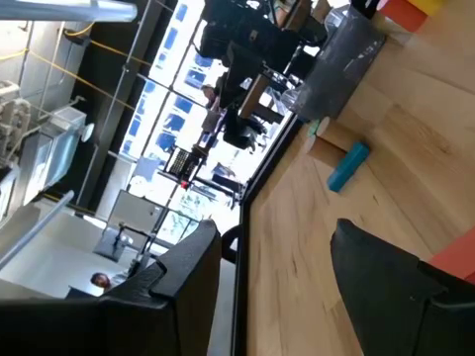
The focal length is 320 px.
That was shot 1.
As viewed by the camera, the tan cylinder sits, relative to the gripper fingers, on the right.
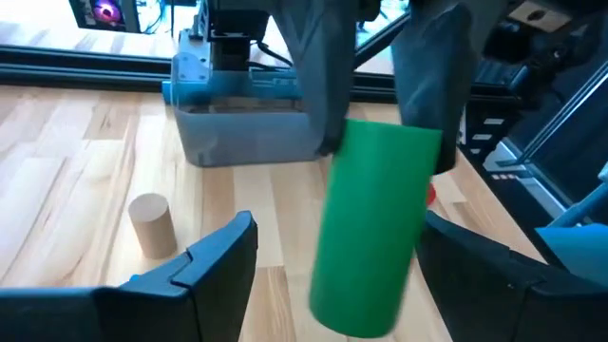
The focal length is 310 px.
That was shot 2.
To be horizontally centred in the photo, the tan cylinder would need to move right.
